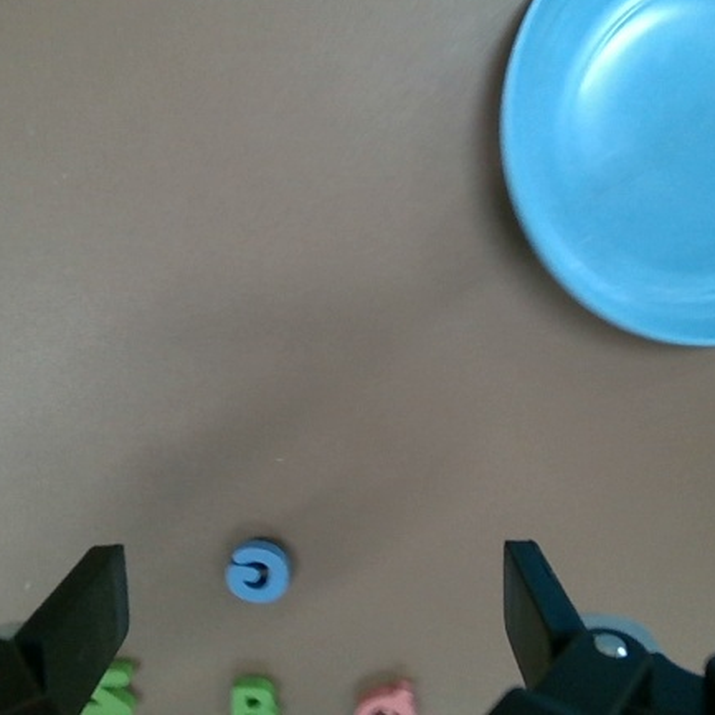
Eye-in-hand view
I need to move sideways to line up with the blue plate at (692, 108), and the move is 16.3 cm to the right.
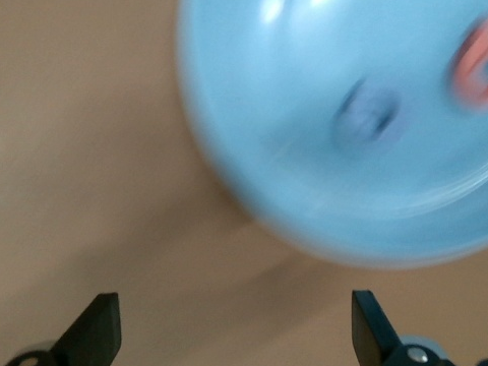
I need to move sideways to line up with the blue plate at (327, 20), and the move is 4.1 cm to the right.
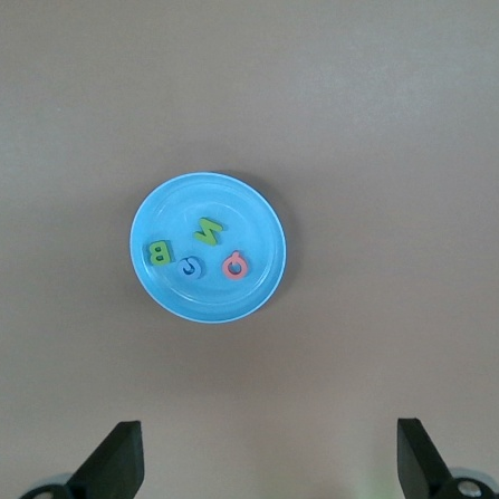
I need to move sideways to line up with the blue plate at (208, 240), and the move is 10.2 cm to the left.
